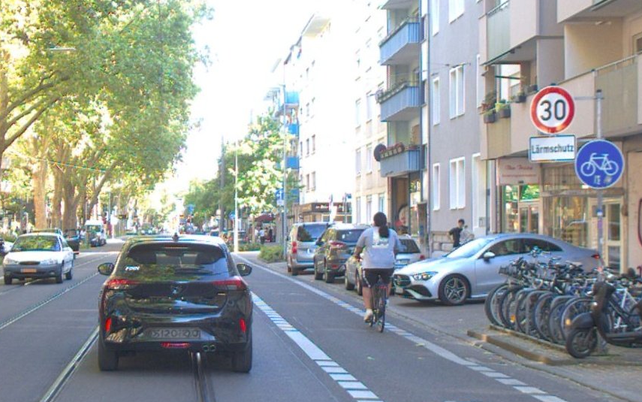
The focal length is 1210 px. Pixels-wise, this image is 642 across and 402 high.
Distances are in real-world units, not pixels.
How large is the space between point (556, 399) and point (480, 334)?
7126 millimetres

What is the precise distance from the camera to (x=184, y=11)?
6947cm

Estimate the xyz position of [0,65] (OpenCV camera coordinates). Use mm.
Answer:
(-18640, -7547, 69338)

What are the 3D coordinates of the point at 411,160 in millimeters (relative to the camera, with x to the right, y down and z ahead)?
(4007, -1715, 54734)

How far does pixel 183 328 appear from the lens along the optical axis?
1236 centimetres

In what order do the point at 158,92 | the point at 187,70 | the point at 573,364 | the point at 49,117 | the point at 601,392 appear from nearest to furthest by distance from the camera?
the point at 601,392
the point at 573,364
the point at 158,92
the point at 187,70
the point at 49,117

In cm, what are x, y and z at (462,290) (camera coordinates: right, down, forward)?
(300, 182, 2632)

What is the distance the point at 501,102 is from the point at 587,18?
235 inches

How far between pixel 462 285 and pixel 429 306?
857 millimetres

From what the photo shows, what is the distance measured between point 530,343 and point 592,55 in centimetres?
1466

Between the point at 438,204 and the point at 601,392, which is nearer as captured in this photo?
the point at 601,392

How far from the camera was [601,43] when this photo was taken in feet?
100.0

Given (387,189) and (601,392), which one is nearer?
(601,392)

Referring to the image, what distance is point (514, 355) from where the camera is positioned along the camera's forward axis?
16.9 meters

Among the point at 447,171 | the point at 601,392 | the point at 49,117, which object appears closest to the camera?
the point at 601,392

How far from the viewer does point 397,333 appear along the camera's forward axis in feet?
65.0

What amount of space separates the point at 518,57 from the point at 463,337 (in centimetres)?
1895

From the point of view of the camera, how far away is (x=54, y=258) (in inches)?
1349

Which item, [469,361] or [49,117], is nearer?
[469,361]

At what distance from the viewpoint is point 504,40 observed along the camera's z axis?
35631mm

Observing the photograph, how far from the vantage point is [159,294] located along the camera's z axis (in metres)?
12.4

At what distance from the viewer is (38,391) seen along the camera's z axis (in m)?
11.3

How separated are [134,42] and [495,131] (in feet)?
115
